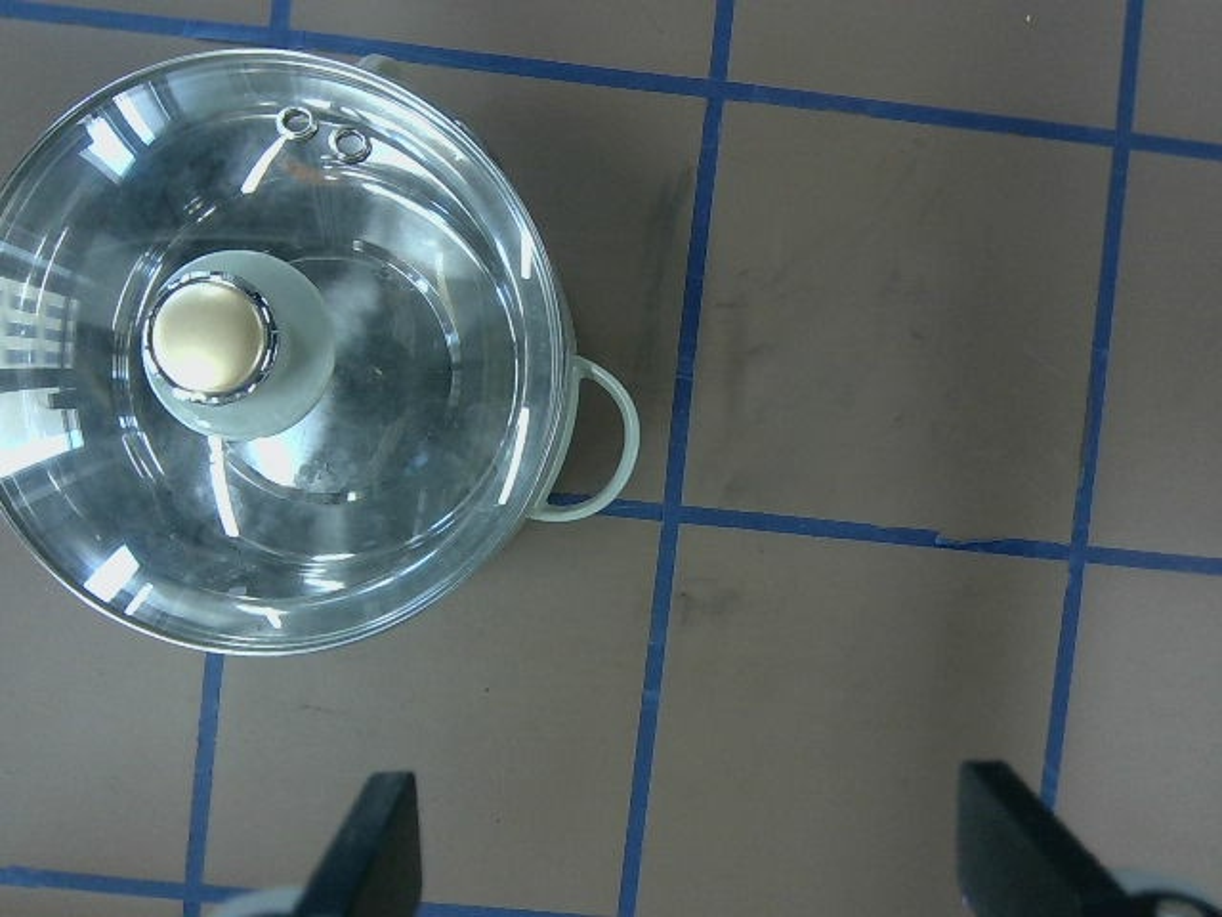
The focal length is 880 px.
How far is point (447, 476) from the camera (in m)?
0.410
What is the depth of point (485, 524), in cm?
36.3
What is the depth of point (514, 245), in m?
0.362
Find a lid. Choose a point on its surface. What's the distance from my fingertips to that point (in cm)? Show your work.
Where the fingertips would meet: at (682, 784), depth ~ 16.0 cm
Lid: at (384, 480), depth ~ 41.7 cm
Forward = object depth - fingertip depth = 41.7 - 16.0 = 25.7 cm
Right of the fingertips ~ -12.3 cm
Down from the fingertips ~ -4.7 cm
Distance = sqrt(forward**2 + right**2 + down**2) = sqrt(25.7**2 + (-12.3)**2 + (-4.7)**2) = 28.9 cm
